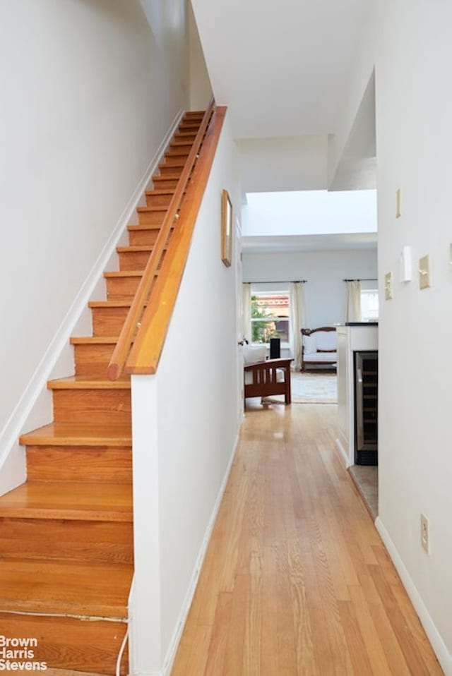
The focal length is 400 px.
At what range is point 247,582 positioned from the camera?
1620 mm

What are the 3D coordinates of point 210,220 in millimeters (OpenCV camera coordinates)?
(-85, -659, 2254)

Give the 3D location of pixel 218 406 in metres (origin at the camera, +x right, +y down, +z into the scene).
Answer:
(-0.05, 0.42, 2.47)

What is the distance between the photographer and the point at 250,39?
235 centimetres

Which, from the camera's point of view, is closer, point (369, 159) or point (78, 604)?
point (78, 604)

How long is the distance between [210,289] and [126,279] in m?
0.72

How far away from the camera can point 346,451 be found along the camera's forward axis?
301cm

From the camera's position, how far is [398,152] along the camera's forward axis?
63.7 inches

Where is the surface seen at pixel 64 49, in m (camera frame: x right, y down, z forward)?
(-0.88, -1.58, 2.20)

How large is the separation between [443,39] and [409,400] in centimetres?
117

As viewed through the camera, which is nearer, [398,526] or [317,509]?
[398,526]

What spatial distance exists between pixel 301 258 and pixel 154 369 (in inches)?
346

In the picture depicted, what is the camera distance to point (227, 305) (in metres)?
3.06

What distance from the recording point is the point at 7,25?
1674mm

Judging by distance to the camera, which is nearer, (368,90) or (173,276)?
(173,276)

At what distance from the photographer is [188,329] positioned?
1.63 m

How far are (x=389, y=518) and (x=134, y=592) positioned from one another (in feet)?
3.98

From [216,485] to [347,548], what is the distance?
29.3 inches

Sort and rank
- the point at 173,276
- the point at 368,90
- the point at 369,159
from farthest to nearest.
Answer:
the point at 369,159, the point at 368,90, the point at 173,276

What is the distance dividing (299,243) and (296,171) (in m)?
3.69

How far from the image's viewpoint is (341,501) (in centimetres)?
234

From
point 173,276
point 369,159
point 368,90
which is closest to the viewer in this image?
point 173,276

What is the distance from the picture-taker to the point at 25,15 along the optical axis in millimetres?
1818
